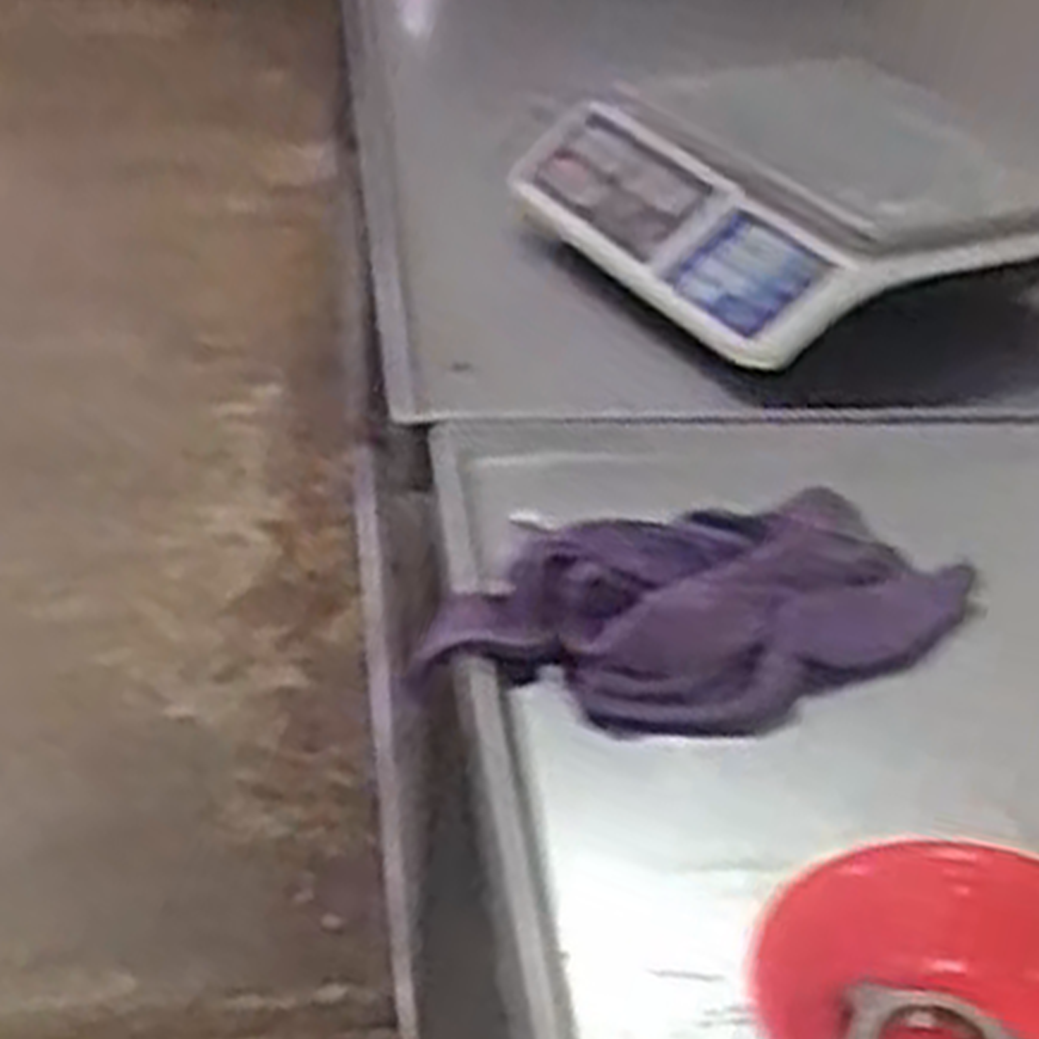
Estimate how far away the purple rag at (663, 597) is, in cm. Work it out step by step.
Endpoints: (415, 666), (980, 583)
True size ~ 29.5 cm
Size in the image = sqrt((980 - 415)**2 + (666 - 583)**2) = 571 px
Focal length ~ 1910 px
Depth = focal length * true size / size in the image = 1910 * 29.5 / 571 = 98.7 cm
